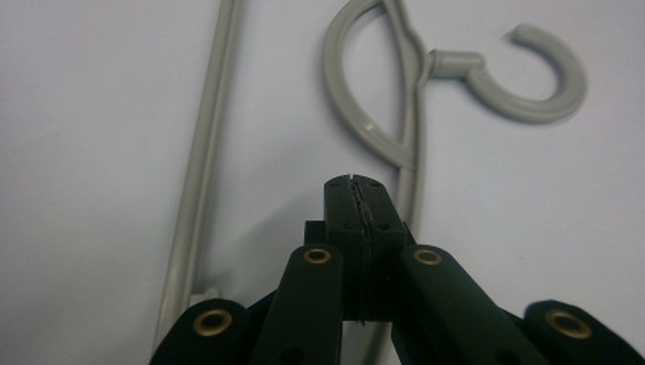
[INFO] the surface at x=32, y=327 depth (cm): 12
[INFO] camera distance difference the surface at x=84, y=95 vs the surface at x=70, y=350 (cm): 5
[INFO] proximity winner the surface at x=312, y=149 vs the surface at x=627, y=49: surface at x=312, y=149
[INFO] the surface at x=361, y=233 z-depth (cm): 8
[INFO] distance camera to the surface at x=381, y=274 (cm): 8
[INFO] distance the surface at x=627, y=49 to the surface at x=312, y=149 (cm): 19
